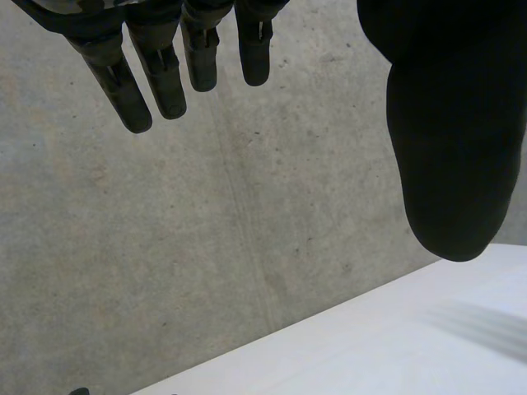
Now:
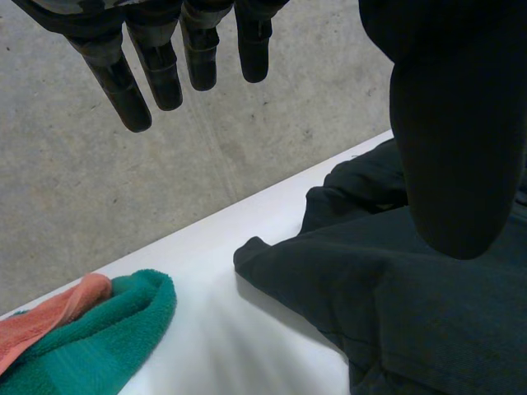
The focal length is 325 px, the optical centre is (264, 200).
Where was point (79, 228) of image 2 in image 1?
[128, 348]
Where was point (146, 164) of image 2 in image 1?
[197, 291]
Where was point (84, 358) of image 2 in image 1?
out of view
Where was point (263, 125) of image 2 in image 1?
[305, 259]
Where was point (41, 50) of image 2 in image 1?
[129, 193]
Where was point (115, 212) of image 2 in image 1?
[162, 335]
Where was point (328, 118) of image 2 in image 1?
[367, 253]
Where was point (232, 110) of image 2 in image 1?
[279, 245]
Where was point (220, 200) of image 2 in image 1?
[259, 328]
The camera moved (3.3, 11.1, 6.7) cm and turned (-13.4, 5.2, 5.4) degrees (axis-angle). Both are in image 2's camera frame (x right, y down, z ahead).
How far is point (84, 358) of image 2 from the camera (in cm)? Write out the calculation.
Match in image 1: out of view, so can't triangulate
Estimated depth ≈ 26.1 cm
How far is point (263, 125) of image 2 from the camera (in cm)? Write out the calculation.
Match in image 1: (305, 259)
Lens distortion: small
With the camera's turn undone = (305, 259) rotated by (13.4, -5.2, -5.4) degrees = (277, 180)
Parallax in y = 180 - 125 = 55 px
Pixels from centre = 180 - 200 = -20 px
Depth = (focal length * move down - pixels from centre * move ahead) / parallax = (325 * 11.1 - (-20) * 6.7) / 55 = (3607.5 - (-134)) / 55 = 3741.5 / 55 = 68.0 cm
